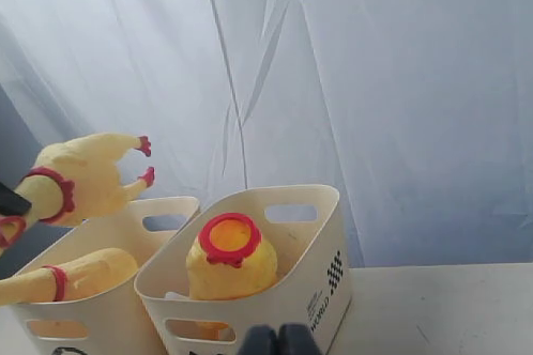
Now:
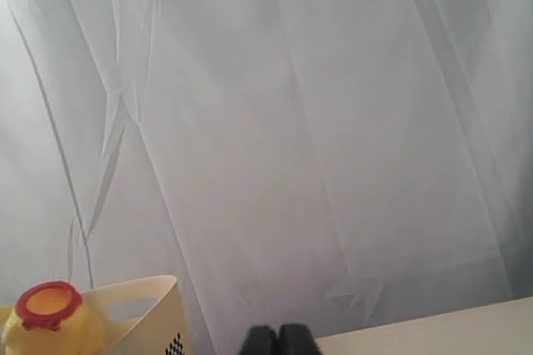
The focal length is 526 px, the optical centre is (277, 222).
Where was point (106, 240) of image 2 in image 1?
[261, 128]
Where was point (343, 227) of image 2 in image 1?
[529, 139]
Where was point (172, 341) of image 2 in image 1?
[333, 260]
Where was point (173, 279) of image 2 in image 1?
[336, 194]
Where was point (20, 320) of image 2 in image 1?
[205, 253]
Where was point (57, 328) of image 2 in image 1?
[239, 266]
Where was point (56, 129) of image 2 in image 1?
[216, 6]
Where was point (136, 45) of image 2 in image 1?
out of view
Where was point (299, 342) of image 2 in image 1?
on the gripper
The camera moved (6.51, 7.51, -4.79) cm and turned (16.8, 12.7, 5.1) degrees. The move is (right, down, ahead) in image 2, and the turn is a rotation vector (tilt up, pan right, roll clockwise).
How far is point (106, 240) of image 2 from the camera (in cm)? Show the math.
Same point in image 1: (261, 128)
Lens distortion: small
Corrected for the turn = (261, 128) rotated by (-16.8, -12.7, -5.1) degrees = (140, 291)
Parallax in y = 291 - 240 = 51 px
Pixels from centre = 291 - 222 = 69 px
Depth = (focal length * move down - pixels from centre * move ahead) / parallax = (526 * 7.51 - 69 * (-4.79)) / 51 = (3950.26 - (-330.51)) / 51 = 4280.77 / 51 = 83.9 cm
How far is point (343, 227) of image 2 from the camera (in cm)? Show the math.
Same point in image 1: (529, 139)
Lens distortion: small
Corrected for the turn = (529, 139) rotated by (-16.8, -12.7, -5.1) degrees = (395, 280)
Parallax in y = 280 - 227 = 53 px
Pixels from centre = 280 - 222 = 58 px
Depth = (focal length * move down - pixels from centre * move ahead) / parallax = (526 * 7.51 - 58 * (-4.79)) / 53 = (3950.26 - (-277.82)) / 53 = 4228.08 / 53 = 79.8 cm
